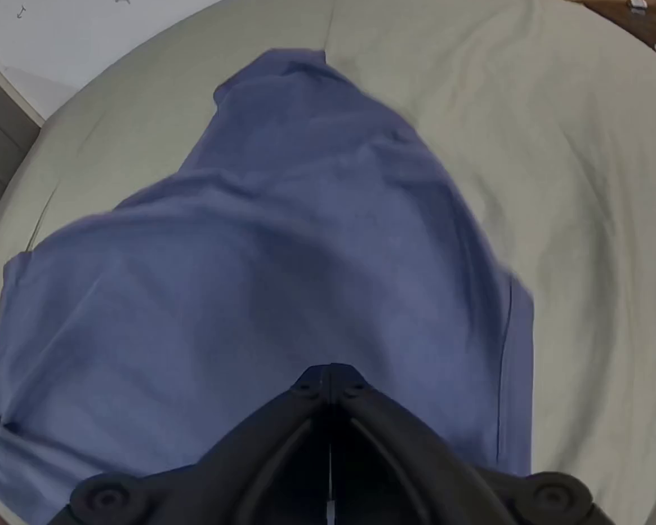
camera depth of the surface at (434,261) - 7.1in
the surface at (469,404) distance from viewpoint - 5.7in
the surface at (315,376) depth - 3.9in
Euclidean the surface at (434,261)–the surface at (435,5) - 15.3in
the surface at (480,309) observed depth - 6.3in
more distant of the surface at (464,339) / the surface at (310,298) - the surface at (310,298)
the surface at (435,5) depth estimate - 12.9in
